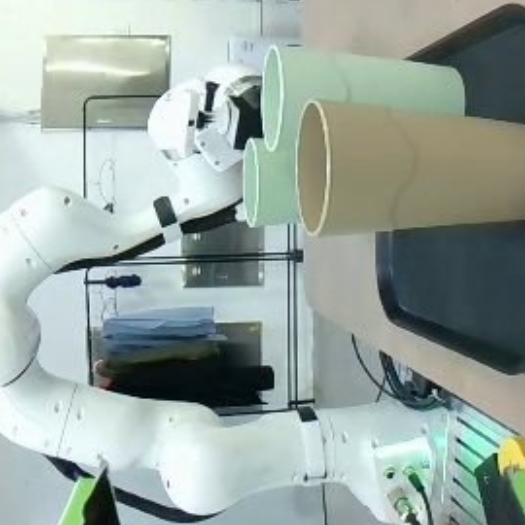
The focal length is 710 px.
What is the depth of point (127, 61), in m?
4.45
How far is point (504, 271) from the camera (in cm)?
51.1
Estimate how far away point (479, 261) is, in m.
0.55
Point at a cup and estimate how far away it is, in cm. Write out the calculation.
Location: (382, 168)
Endpoints: (421, 111), (421, 226)
Size in pixels = 226 - 111 = 115 px
Physical size: about 7.1 cm
Depth = focal length * physical size / size in pixels = 710 * 7.1 / 115 = 43.8 cm
